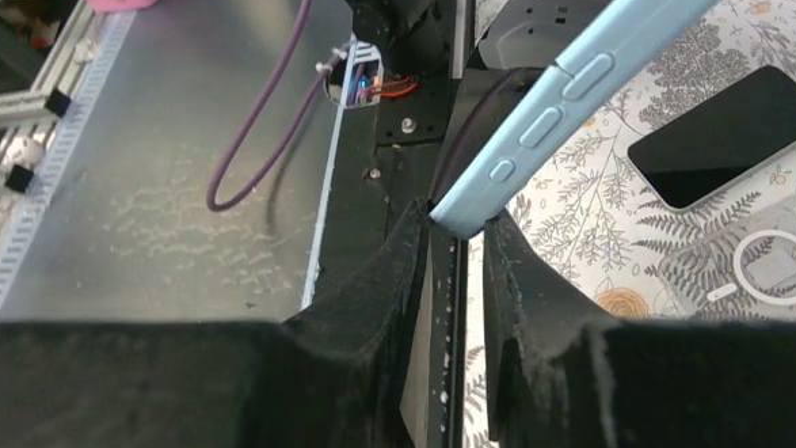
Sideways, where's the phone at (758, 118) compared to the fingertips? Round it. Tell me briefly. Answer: Maybe 23 centimetres to the right.
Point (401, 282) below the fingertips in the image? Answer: Yes.
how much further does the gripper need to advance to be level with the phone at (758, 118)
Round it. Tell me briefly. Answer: About 23 centimetres along the axis.
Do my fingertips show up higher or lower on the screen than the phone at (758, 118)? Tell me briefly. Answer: The fingertips are lower in the picture.
